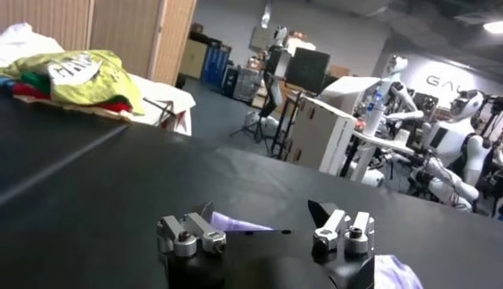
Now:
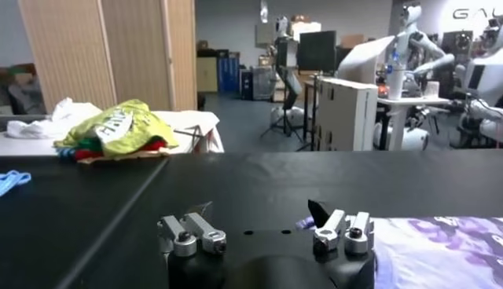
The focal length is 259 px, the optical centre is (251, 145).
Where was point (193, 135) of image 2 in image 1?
[164, 110]
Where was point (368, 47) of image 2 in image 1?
[354, 81]
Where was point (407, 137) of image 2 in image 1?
[367, 174]
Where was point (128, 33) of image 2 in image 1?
out of view
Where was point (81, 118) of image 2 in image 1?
[36, 50]
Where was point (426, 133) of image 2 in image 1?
[382, 176]
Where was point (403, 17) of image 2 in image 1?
[390, 65]
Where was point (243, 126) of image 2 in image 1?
[214, 120]
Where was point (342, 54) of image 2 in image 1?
[329, 80]
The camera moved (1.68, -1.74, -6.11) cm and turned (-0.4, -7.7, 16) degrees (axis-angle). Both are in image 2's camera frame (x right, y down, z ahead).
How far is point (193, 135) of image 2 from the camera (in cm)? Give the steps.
In image 1: (164, 110)
Lens distortion: small
Without the rotation = (164, 110) rotated by (0.4, 7.7, -16) degrees = (195, 129)
Disparity in y = 129 - 135 = -6 px, too small to triangulate
Depth by eye: about 87.5 cm
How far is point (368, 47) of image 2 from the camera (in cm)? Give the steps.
In image 1: (354, 81)
Lens distortion: small
Without the rotation = (354, 81) rotated by (0.4, 7.7, -16) degrees = (373, 43)
Disparity in x = 373 - 368 = 5 px, too small to triangulate
Depth by eye: about 259.0 cm
